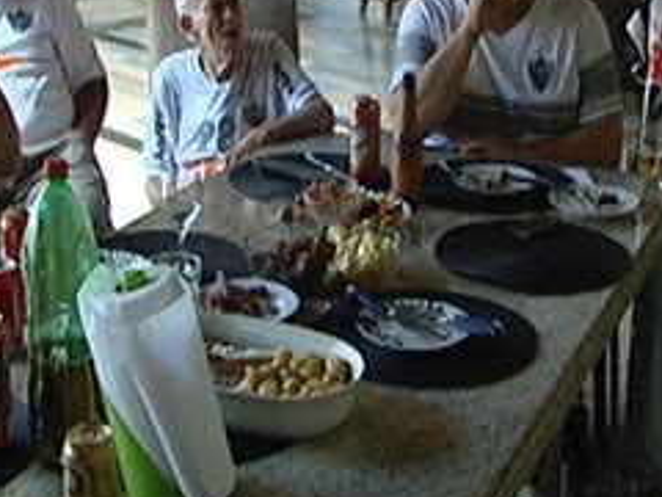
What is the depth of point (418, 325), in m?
1.976
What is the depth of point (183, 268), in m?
1.997
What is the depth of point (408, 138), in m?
2.535
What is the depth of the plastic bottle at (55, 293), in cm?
161.3
